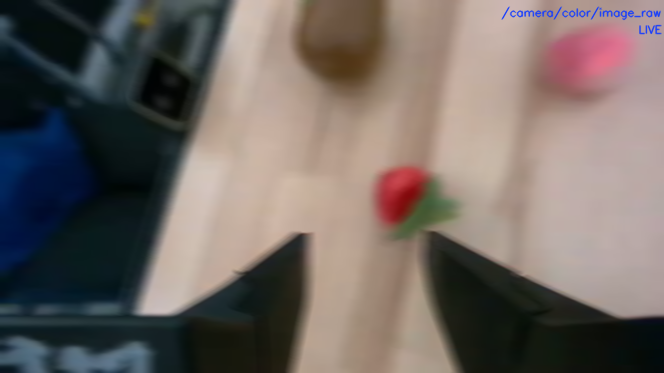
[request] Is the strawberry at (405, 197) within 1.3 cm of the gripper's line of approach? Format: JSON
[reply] {"estimate": false}
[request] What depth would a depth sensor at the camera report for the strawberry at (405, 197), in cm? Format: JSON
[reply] {"estimate_cm": 15.7}
